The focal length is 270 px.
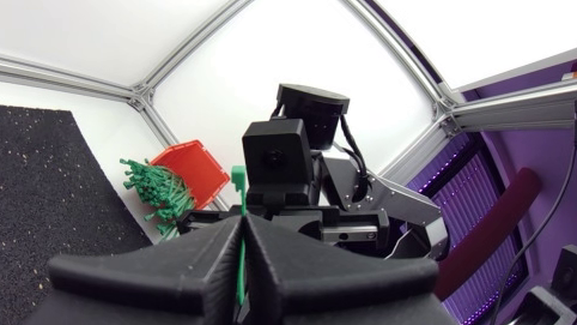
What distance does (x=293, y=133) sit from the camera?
0.185 m

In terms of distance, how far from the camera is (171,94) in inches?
31.95

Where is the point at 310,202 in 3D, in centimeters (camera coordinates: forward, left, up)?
(21.0, -1.8, -3.1)

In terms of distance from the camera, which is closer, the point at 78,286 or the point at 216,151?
the point at 78,286

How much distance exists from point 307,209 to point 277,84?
666 mm

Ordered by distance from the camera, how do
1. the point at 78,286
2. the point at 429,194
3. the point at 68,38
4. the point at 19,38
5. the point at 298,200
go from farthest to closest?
the point at 429,194 → the point at 68,38 → the point at 19,38 → the point at 298,200 → the point at 78,286

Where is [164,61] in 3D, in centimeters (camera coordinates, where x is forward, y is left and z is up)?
(77.0, 39.4, 32.8)

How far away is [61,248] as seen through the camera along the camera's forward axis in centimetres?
25.2

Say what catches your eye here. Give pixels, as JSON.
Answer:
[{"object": "green cable tie", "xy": [238, 180]}]

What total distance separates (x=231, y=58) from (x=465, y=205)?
279.9cm

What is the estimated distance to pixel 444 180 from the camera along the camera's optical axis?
7.876 ft

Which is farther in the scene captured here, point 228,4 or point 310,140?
point 228,4

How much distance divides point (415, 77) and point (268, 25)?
0.497 meters

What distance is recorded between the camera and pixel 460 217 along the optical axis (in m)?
2.466

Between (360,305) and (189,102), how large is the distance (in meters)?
0.865

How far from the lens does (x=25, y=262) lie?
187mm

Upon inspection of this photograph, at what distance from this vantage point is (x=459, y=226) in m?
2.468

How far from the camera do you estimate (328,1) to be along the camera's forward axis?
0.766 m
